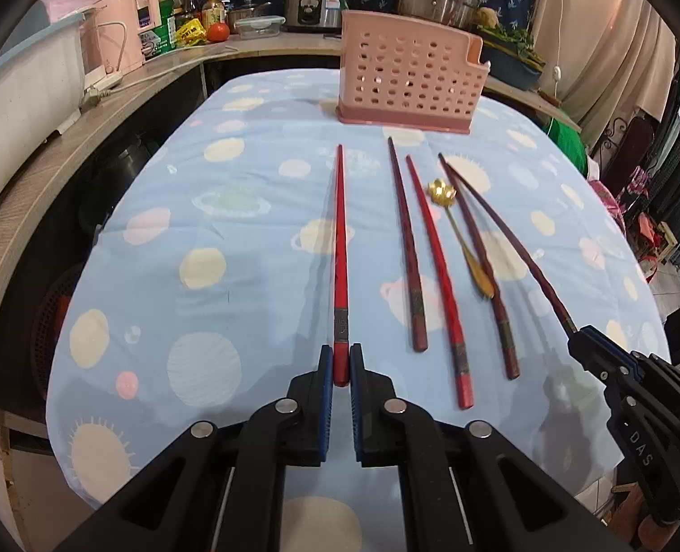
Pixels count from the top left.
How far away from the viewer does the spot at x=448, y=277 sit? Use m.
0.183m
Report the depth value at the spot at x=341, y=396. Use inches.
5.5in
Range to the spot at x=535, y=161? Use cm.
31.3cm
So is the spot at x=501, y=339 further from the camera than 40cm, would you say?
no
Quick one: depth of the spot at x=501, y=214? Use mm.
231mm
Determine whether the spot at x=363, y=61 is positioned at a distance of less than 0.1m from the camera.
no
